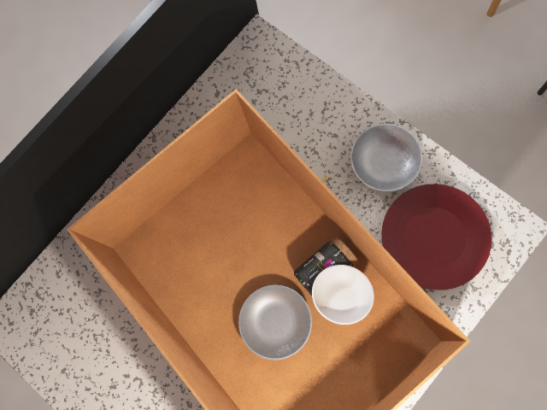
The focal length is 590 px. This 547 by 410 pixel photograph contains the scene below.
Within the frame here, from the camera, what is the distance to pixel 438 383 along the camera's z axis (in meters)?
1.989

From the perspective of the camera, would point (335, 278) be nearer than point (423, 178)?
Yes

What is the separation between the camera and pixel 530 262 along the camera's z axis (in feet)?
6.732

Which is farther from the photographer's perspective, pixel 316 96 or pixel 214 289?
pixel 316 96

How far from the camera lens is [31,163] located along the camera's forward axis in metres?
1.053

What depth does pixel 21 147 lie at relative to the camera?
3.343ft

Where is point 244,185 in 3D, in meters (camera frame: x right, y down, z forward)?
(-0.064, -0.042, 1.269)

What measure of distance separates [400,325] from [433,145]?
386 mm

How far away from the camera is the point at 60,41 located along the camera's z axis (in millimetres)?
2426

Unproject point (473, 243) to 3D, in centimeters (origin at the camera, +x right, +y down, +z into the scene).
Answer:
(40.7, 7.9, 119.0)

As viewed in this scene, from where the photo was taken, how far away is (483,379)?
197.9 centimetres

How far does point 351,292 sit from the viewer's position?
1133mm

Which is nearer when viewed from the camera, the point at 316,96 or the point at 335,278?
the point at 335,278

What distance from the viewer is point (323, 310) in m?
1.103

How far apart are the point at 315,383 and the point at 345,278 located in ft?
0.716

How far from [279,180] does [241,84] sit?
0.804ft

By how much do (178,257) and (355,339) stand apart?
40.5cm
